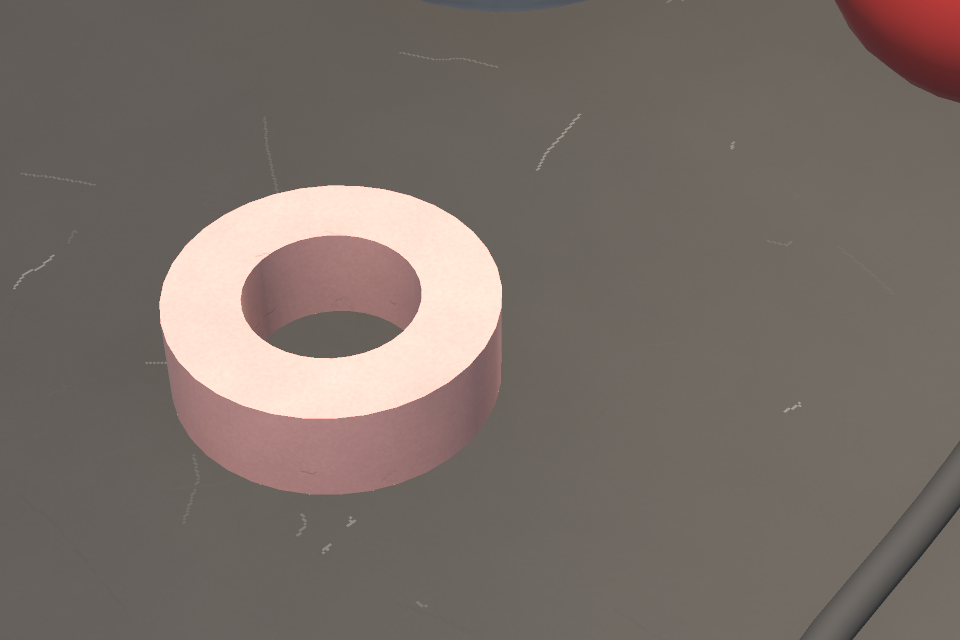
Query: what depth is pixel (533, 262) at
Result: About 38.1 cm.
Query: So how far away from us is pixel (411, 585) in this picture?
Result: About 32.3 cm.
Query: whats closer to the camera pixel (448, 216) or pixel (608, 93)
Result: Pixel (448, 216).
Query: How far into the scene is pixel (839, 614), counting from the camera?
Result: About 31.0 cm.
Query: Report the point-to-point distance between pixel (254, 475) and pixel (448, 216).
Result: About 6.1 cm.
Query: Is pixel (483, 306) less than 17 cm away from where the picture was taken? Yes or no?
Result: No.
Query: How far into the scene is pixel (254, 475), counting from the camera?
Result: About 33.8 cm.
